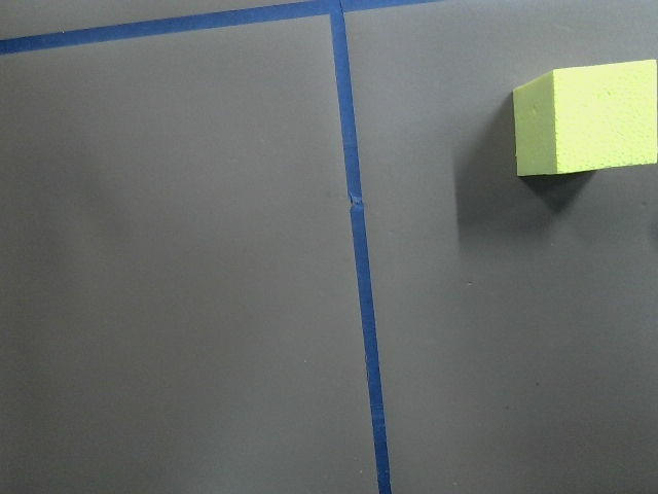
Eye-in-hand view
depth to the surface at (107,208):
0.34 metres
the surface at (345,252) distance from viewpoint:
0.35 metres
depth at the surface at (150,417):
0.36 metres
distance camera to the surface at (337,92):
0.33 metres
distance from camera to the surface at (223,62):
0.33 metres
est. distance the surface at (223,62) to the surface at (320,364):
0.23 metres
